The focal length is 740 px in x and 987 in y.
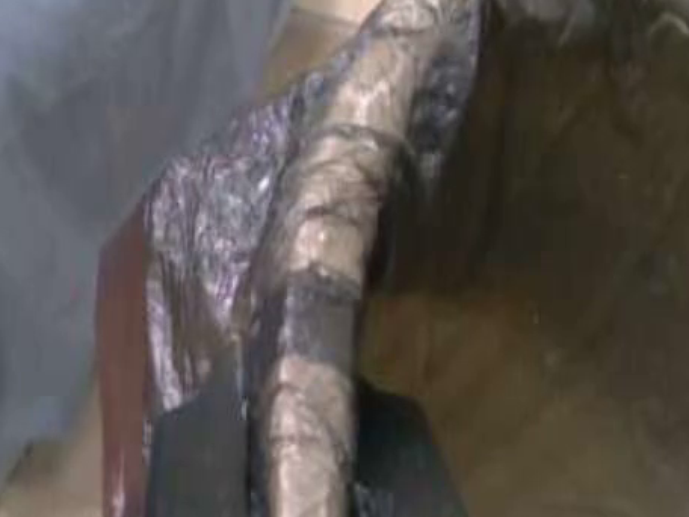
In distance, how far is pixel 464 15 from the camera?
0.166 meters

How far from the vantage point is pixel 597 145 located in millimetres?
201

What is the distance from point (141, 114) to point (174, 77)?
0.170 ft

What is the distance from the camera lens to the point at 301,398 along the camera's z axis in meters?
0.110

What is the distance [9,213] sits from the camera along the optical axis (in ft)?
1.289

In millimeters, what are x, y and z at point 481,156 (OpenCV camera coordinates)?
(32, -18, 193)

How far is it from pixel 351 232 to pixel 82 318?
39.7cm

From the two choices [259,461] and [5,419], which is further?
[5,419]

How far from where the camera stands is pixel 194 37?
581mm

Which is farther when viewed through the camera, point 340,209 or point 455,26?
point 455,26

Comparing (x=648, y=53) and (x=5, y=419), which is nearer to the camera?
(x=648, y=53)

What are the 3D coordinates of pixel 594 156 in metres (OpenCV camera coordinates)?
(0.061, -0.018, 0.202)

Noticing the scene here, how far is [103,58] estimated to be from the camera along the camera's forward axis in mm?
466

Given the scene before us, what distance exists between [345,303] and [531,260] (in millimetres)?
108

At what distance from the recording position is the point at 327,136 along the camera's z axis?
0.448ft

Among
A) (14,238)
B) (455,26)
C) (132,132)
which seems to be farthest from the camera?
(132,132)

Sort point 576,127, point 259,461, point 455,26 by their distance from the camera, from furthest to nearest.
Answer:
point 576,127 → point 455,26 → point 259,461

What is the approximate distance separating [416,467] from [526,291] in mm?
112

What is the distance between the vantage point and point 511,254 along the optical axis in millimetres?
215

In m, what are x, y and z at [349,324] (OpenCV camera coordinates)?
(0.000, 0.008, 0.119)

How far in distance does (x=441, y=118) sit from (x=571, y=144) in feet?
0.163

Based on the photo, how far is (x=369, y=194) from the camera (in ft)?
0.433
